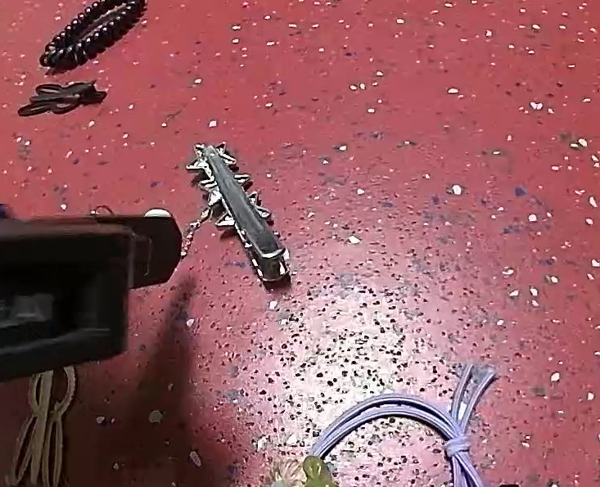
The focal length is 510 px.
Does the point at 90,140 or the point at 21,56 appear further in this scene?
the point at 21,56

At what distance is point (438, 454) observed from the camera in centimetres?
11.6

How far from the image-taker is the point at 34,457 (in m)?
0.130

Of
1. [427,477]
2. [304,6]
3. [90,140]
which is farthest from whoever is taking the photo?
[304,6]

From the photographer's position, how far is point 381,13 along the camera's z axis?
21.8cm

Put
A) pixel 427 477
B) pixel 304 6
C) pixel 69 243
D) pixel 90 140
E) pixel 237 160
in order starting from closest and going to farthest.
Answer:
pixel 69 243 < pixel 427 477 < pixel 237 160 < pixel 90 140 < pixel 304 6

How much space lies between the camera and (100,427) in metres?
0.133

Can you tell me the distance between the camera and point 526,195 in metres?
0.154

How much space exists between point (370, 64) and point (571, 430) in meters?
0.155

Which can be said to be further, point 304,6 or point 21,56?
point 21,56

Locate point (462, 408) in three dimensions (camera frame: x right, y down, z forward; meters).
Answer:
(0.042, 0.042, 0.121)

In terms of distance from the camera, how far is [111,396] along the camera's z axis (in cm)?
13.8

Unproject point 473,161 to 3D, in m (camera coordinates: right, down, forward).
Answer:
(0.057, -0.030, 0.164)

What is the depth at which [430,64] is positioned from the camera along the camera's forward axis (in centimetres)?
19.4

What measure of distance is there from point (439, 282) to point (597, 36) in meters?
0.166

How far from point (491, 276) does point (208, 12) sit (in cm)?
19.3

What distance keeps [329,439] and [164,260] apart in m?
0.066

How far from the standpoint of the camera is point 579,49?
0.195 metres

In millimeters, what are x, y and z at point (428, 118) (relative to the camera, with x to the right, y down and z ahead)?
(45, -47, 177)

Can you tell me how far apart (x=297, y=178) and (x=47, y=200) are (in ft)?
0.332

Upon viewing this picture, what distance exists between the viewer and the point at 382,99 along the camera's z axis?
7.26 inches

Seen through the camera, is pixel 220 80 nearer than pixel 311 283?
No

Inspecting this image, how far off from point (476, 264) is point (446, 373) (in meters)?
0.035
